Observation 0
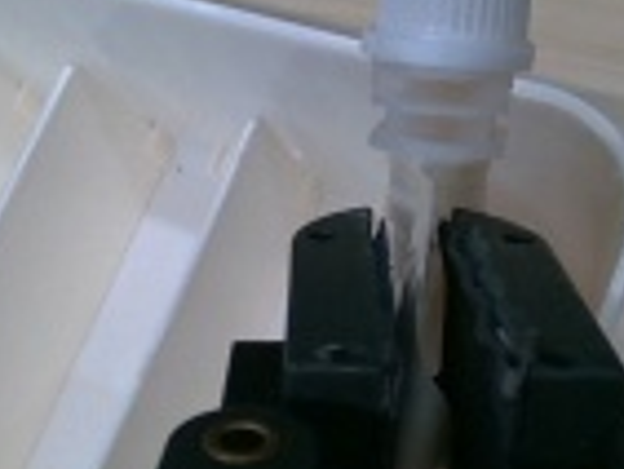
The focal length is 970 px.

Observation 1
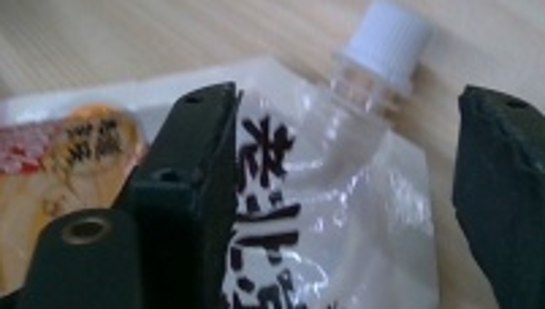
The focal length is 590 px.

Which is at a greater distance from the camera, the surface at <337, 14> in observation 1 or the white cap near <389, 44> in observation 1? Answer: The surface at <337, 14> in observation 1
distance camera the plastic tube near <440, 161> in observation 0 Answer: 3.8 in
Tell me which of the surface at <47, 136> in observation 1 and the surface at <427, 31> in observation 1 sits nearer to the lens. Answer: The surface at <427, 31> in observation 1
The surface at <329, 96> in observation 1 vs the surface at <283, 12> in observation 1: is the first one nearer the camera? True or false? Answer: True
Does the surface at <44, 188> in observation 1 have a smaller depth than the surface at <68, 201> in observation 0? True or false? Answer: True
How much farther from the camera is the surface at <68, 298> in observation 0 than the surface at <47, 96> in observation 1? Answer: 2.6 in
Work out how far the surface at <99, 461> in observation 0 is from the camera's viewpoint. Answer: 8.0 in
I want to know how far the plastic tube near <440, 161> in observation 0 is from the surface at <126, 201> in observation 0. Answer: 7.5 in
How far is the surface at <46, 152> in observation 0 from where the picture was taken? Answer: 9.3 in
